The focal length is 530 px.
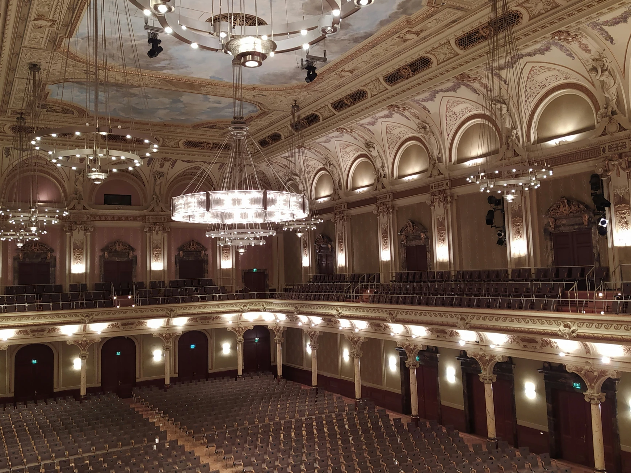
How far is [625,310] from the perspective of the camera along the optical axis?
40.4 feet

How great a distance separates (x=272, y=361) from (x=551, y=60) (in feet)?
70.2

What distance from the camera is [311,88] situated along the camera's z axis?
62.1 ft

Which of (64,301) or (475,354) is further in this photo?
(64,301)

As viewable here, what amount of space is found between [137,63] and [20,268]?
46.8 ft

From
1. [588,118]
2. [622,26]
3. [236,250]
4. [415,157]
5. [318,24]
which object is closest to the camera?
[318,24]

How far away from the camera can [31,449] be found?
14675 mm

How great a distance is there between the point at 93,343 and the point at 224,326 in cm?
628

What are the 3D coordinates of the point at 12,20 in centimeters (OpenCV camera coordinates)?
(-704, -503, 1206)

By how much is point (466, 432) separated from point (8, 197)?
73.2 ft

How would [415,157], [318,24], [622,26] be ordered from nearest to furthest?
1. [318,24]
2. [622,26]
3. [415,157]

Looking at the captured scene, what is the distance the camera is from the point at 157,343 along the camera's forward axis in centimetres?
2744

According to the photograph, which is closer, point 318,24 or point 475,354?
point 318,24

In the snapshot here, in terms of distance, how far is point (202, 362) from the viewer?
28673mm

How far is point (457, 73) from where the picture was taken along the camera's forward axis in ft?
52.8

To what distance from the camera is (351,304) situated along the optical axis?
20615mm

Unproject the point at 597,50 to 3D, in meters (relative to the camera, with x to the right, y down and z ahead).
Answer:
(7.67, -5.07, 14.32)

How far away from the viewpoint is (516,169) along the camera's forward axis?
12.3 m

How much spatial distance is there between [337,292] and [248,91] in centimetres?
900

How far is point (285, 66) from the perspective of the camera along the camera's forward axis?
16.8 metres

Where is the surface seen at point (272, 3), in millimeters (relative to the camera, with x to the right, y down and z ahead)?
(-1034, -5591, 12496)

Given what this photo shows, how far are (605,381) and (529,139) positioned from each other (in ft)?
25.3

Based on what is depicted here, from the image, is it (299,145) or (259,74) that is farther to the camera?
(299,145)
